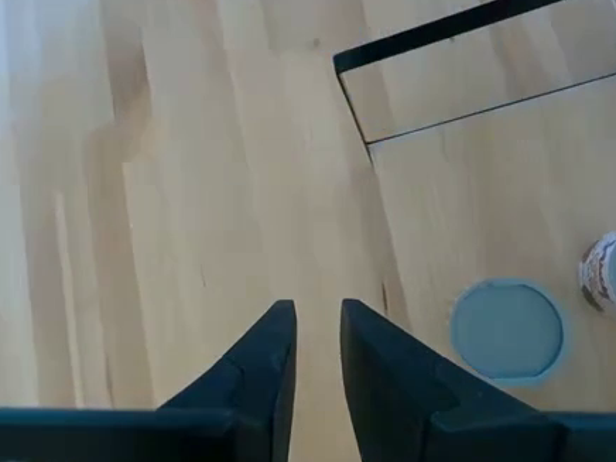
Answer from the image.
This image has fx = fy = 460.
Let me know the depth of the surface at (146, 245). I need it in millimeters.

It's 459 millimeters away.

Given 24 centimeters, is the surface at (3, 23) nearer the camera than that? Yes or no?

No

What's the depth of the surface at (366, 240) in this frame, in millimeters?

Somewhere near 406 millimeters.

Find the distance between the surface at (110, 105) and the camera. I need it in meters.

It's roughly 0.49 meters from the lens.

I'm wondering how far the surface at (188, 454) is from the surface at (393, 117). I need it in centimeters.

About 41 centimeters, straight-line.

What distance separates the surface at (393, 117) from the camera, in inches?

That's 16 inches.

